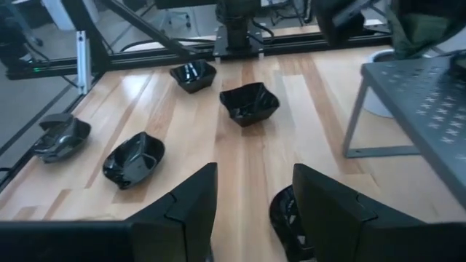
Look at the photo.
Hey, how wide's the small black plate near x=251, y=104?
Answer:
0.083 metres
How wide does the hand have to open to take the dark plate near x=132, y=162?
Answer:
0.086 metres
